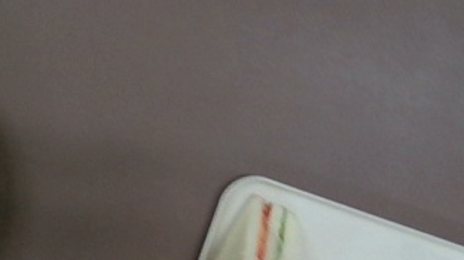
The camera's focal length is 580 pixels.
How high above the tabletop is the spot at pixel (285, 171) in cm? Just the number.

0.0

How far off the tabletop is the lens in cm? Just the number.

54.0

